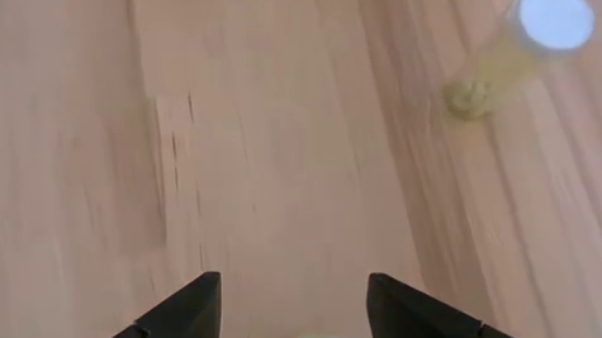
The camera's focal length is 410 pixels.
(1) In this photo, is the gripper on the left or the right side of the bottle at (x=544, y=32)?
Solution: left
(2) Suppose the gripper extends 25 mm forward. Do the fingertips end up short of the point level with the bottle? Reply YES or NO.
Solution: YES
